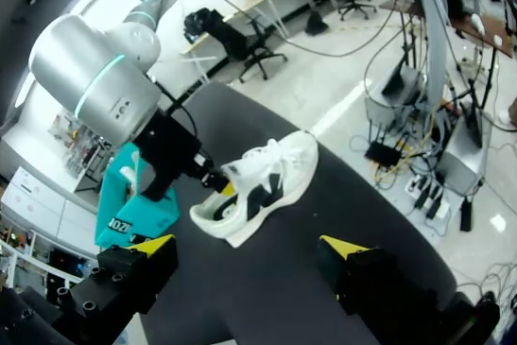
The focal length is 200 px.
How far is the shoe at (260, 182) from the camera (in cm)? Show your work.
Physical size ≈ 28.4 cm
Edges: (201, 229), (316, 140)
Apparent size = √((316 - 201)² + (229 - 140)²) = 145 px
Distance = focal length × physical size / apparent size = 200 × 28.4 / 145 = 39.2 cm
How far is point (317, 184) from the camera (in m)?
0.38
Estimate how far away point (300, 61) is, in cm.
206.9
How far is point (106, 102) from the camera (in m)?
0.17
